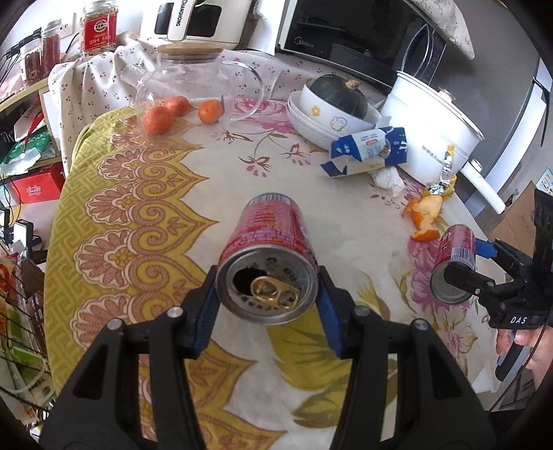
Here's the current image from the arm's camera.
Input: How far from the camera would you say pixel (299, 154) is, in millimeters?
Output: 289 millimeters.
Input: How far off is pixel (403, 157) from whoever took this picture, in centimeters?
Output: 26.1 centimeters.
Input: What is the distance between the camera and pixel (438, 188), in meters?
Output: 0.272 meters.
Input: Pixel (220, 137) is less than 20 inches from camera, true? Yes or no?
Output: Yes.
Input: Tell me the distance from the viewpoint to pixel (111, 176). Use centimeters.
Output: 18.6 centimeters.
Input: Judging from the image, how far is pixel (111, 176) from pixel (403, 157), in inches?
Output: 15.2 inches.
